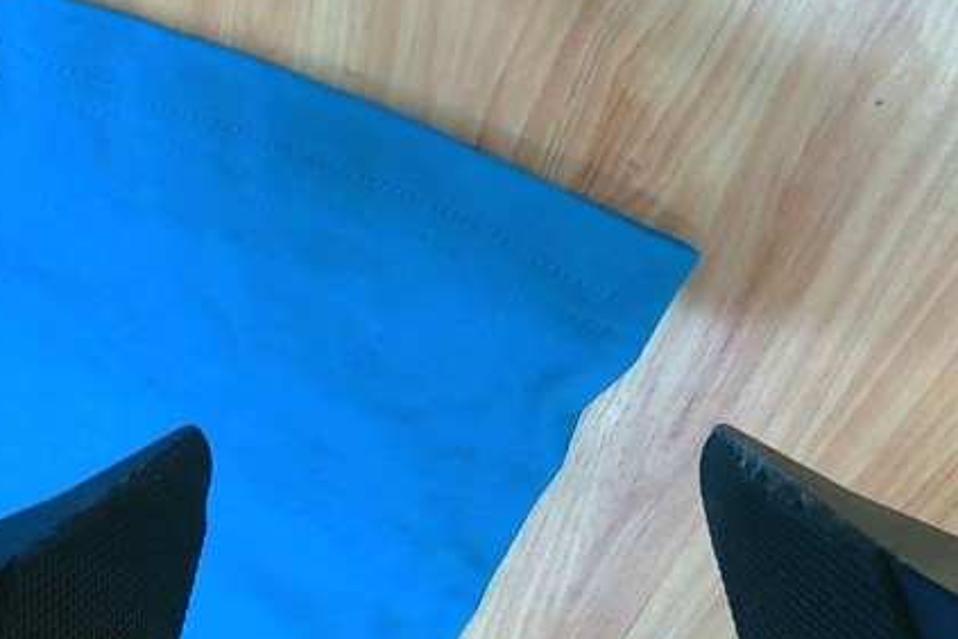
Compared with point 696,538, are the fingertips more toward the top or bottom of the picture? top
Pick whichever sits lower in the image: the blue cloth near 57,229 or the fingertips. the fingertips
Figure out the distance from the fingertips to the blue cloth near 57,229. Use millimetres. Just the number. 105
